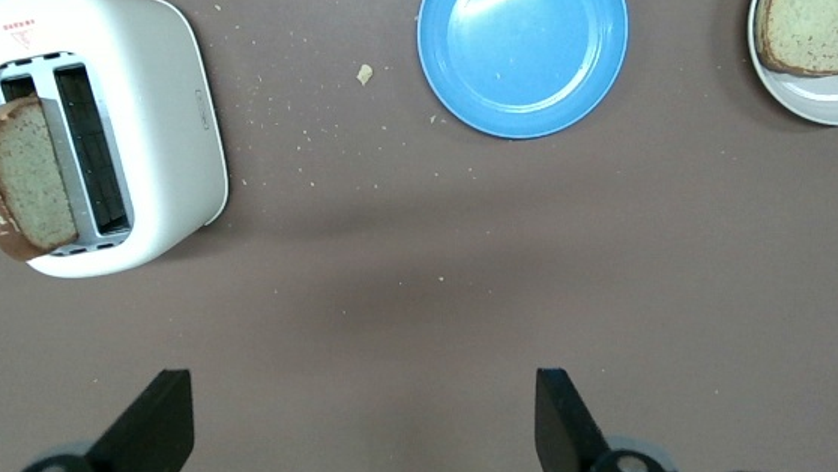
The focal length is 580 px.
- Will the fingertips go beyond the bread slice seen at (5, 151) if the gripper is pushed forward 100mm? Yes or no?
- No
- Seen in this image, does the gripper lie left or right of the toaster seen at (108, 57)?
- Right
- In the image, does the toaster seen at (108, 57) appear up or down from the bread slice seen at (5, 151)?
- Up
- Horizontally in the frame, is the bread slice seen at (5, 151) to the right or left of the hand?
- Left
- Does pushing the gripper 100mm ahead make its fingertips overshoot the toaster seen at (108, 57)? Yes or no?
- No
